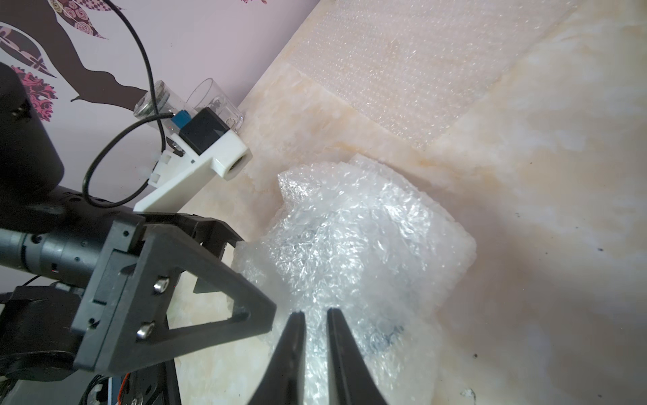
**Question:** Which of these is closer to the viewer: the spot at pixel <79, 124> or the spot at pixel <186, 140>?
**Answer:** the spot at pixel <186, 140>

**Question:** Which one is more distant from the lens: the spot at pixel <284, 125> or the spot at pixel <505, 380>?
**Answer:** the spot at pixel <284, 125>

**Question:** From where this photo was taken, how far away is the spot at pixel <201, 341>?
**Answer:** 0.126 m

